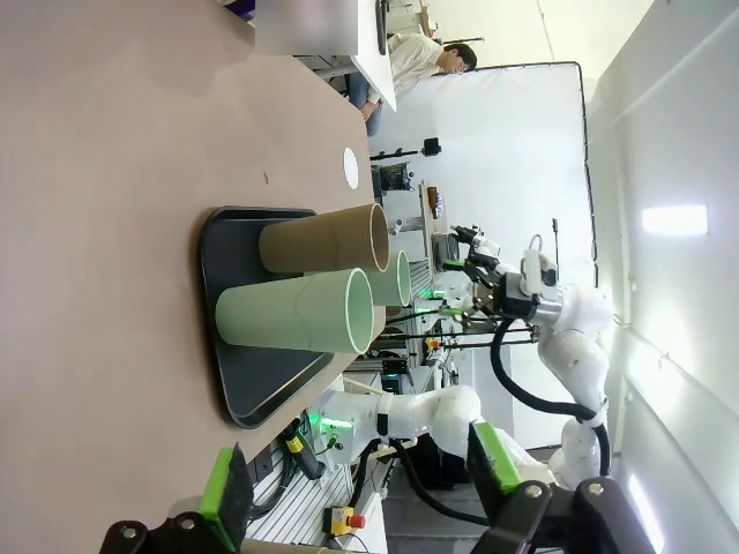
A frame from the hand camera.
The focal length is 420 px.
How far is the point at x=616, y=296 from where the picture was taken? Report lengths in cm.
Approximately 351.9 centimeters.

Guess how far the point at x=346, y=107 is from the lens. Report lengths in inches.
Approximately 38.6 inches.

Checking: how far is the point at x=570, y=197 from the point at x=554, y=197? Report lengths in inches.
Approximately 6.1 inches.

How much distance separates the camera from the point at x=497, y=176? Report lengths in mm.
Approximately 3326 millimeters.

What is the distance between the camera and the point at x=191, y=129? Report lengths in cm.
Approximately 41.1 centimeters.

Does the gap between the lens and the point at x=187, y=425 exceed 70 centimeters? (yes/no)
No.

